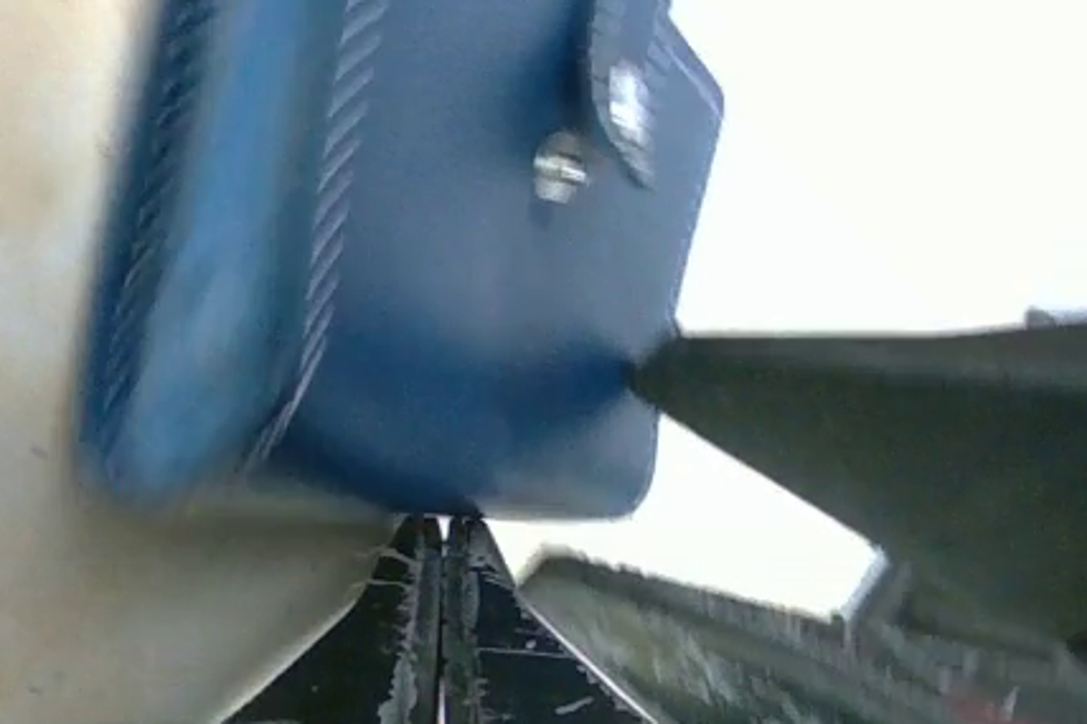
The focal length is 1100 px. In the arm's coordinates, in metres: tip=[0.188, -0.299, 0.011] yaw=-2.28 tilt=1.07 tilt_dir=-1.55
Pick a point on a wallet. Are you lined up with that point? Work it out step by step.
Wallet: pixel (427, 110)
Spot straight below the gripper: (441, 543)
Error right in the picture ≈ -0.020 m
Error up in the picture ≈ 0.058 m
Picture right, in the arm's axes = (cos(yaw), sin(yaw)) = (cos(-2.28), sin(-2.28)) = (-0.651, -0.759)
Picture up, in the arm's axes = (-sin(yaw), cos(yaw)) = (0.759, -0.651)
Move = error right * picture right + error up * picture up = -0.020 * (-0.651, -0.759) + 0.058 * (0.759, -0.651) = (0.057, -0.023) m
New position = tip + move = (0.188, -0.299) + (0.057, -0.023) = (0.245, -0.322) m
Length of the move = sqrt(0.057^2 + (-0.023)^2) = 0.061 m
Lined up (within 0.02 m)? 0.061 >= 0.02, so no
